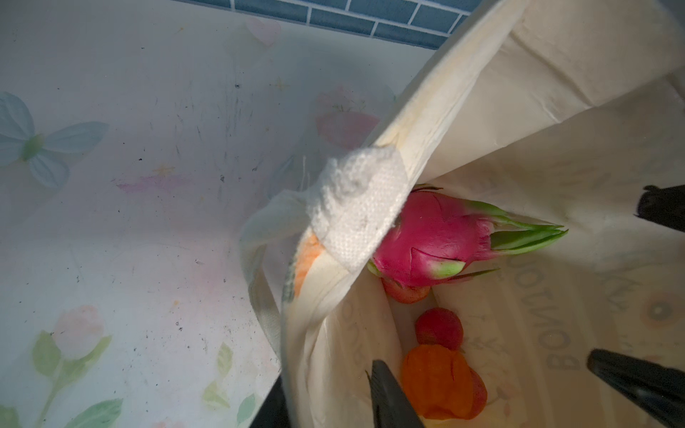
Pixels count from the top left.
**Question:** If the robot turns its camera a little to the left, does the bag at (572, 297) move toward the middle of the view?
**Answer:** no

**Question:** If the camera had to dodge the bag at (572, 297), which way should it dodge, right or left?
**Answer:** left

**Question:** Should a stitched panorama frame go on the left or right edge to reveal more space on the pink dragon fruit at (446, 232)'s side of the gripper?
**Answer:** right

